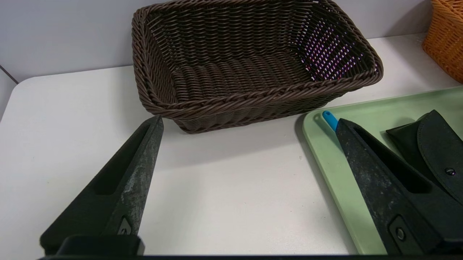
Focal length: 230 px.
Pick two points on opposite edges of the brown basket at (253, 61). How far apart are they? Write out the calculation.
Physical span ≈ 29.8 cm
Edges: (135, 75), (364, 37)
Span in the image = sqrt((364 - 135)^2 + (75 - 37)^2) = 232 px
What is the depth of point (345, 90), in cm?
27.7
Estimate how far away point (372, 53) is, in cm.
29.1
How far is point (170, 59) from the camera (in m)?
0.38
